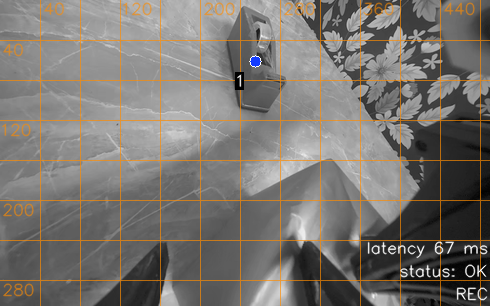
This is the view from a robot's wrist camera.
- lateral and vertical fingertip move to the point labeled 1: Right 35 millimeters, then up 91 millimeters.
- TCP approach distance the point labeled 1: 242 millimeters.
